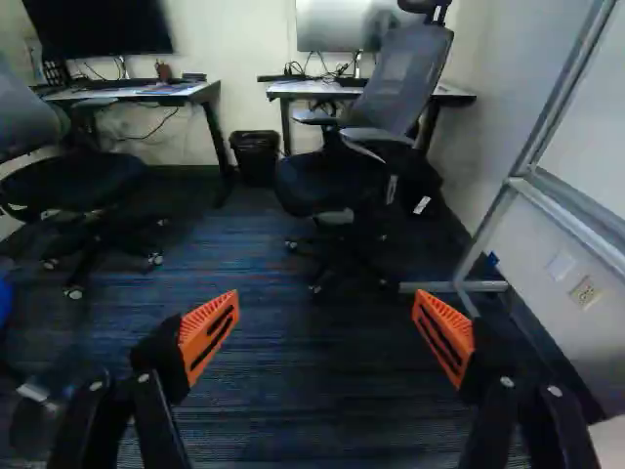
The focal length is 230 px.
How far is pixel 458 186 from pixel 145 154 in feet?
8.506

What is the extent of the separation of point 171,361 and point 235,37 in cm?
210.0

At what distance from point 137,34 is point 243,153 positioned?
0.914m

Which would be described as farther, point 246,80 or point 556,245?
point 246,80

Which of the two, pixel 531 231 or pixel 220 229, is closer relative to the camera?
pixel 531 231

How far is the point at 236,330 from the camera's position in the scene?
1038 millimetres

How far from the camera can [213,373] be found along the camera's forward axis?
2.962 feet

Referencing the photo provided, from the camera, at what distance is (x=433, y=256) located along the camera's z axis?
55.46 inches

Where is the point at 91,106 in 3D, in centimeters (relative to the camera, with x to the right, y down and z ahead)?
(-110.6, -66.3, 109.0)

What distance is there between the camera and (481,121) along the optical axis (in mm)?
1335

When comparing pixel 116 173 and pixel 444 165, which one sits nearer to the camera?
pixel 116 173

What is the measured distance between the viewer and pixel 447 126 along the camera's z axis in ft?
5.491

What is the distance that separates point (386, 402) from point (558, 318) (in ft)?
2.508

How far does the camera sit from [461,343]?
122mm

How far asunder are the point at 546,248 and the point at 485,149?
2.187ft

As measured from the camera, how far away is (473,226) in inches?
56.58

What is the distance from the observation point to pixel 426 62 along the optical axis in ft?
2.465

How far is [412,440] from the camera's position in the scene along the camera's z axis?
2.478ft

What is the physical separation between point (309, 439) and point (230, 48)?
222.9 centimetres

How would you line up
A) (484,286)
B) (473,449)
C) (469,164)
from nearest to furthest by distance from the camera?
(473,449)
(484,286)
(469,164)

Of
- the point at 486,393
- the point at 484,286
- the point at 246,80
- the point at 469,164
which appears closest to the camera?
the point at 486,393

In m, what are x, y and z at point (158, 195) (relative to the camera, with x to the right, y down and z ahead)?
(-1.308, -0.384, 1.873)

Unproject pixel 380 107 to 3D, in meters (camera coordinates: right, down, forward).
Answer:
(0.230, -0.523, 0.896)
